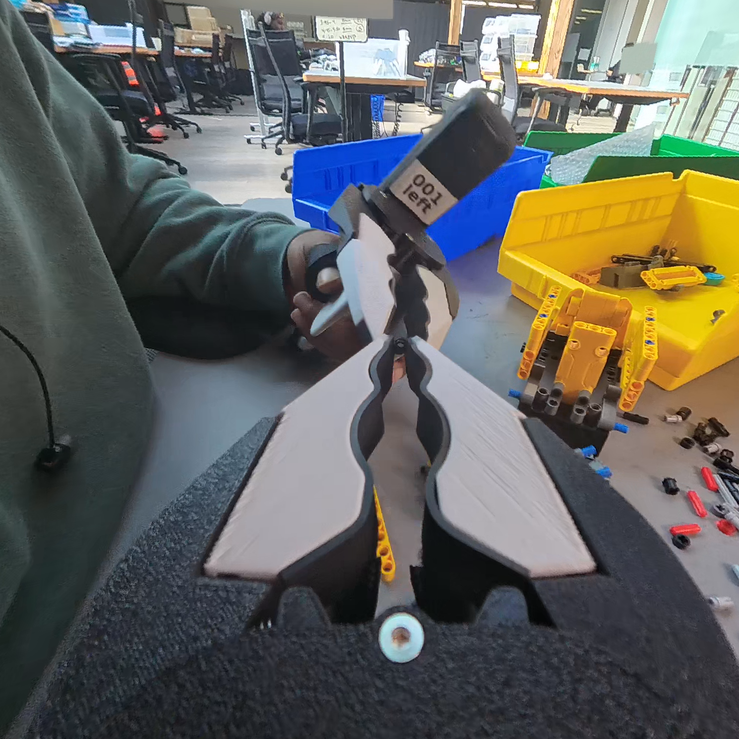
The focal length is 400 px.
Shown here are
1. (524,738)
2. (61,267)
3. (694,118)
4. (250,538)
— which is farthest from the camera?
(694,118)

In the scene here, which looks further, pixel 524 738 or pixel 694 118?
pixel 694 118

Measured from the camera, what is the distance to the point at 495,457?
0.082m

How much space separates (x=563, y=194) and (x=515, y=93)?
337.7 centimetres

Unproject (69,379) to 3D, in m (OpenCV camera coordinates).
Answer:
(-0.167, 0.006, 0.244)

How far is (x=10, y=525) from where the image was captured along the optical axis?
192 mm

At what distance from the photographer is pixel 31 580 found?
0.661ft

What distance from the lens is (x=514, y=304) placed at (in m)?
0.410

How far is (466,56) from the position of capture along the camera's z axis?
388.7 centimetres

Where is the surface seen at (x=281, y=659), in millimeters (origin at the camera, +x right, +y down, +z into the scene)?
(-10, 36, 50)

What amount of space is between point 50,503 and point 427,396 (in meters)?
0.215

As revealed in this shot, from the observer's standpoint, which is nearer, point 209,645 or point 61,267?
point 209,645

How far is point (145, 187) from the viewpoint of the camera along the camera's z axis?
34.6cm

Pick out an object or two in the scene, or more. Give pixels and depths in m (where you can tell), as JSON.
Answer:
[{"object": "yellow beam", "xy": [383, 541]}, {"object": "yellow bin", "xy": [599, 212], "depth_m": 0.427}, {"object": "small black pin", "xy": [400, 342]}, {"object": "grey table", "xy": [218, 397], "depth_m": 0.305}]

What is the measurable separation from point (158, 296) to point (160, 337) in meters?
0.041

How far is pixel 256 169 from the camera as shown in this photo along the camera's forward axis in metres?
3.677

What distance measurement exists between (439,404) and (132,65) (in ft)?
15.413

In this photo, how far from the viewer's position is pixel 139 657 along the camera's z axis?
55mm
